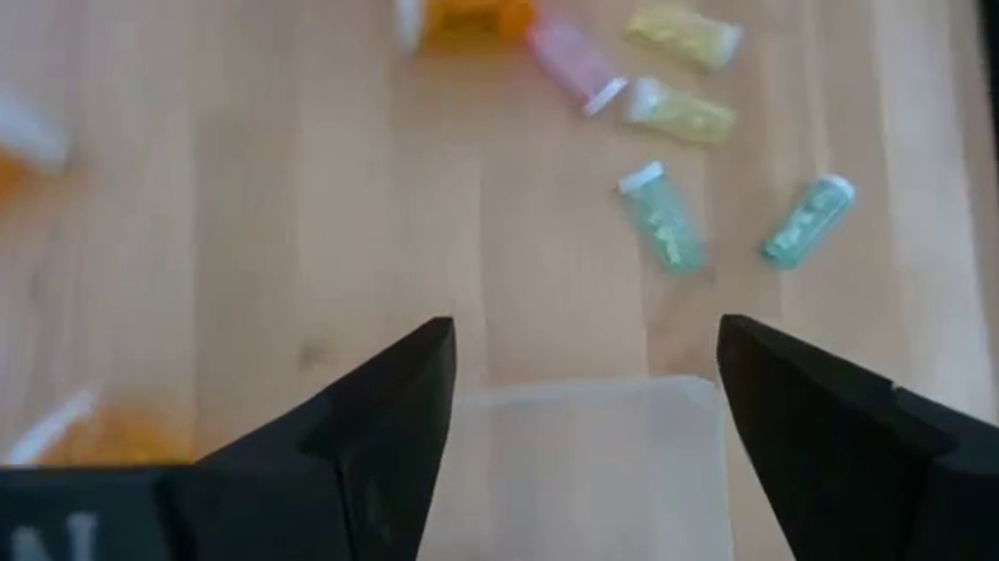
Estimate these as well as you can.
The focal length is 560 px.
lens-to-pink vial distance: 31.2 centimetres
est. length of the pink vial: 6.0 centimetres
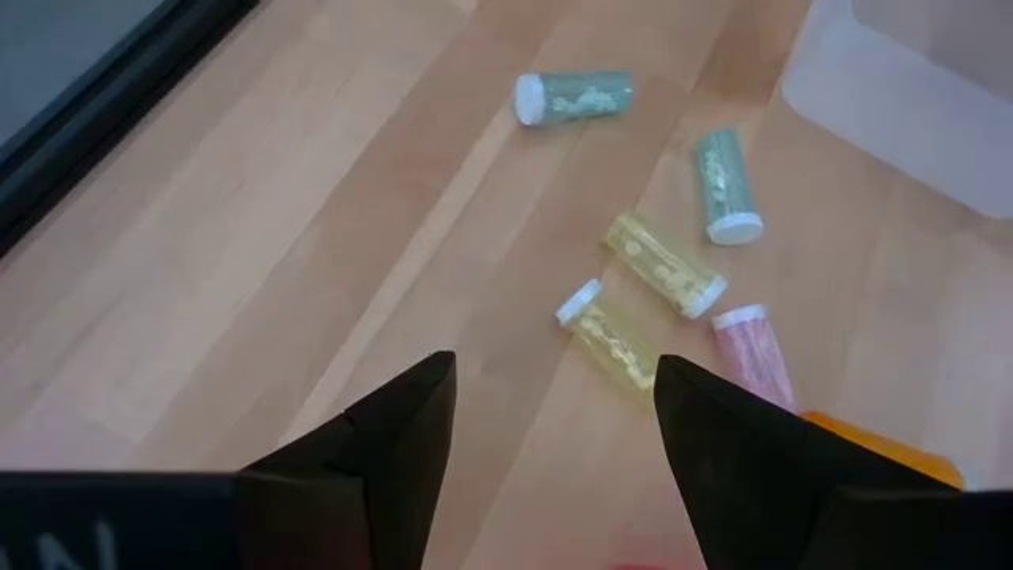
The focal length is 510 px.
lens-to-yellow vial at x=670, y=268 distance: 25.4 centimetres
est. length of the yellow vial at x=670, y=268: 6.1 centimetres
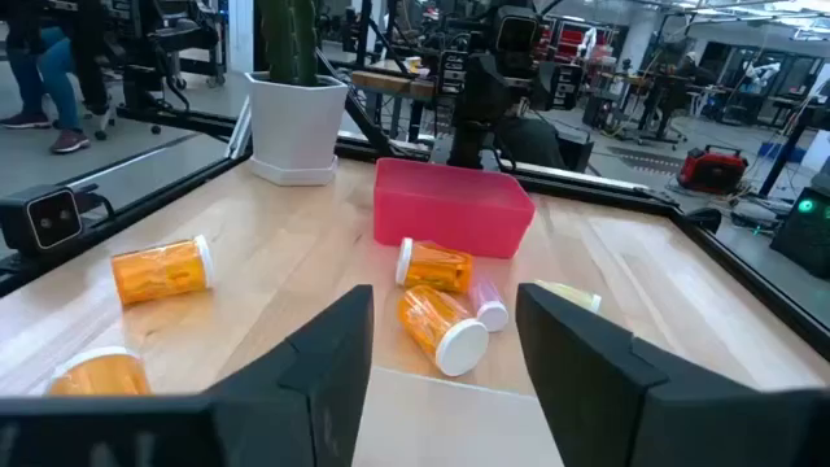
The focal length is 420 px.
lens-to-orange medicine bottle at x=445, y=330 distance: 29.8 centimetres
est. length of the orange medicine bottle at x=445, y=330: 7.8 centimetres
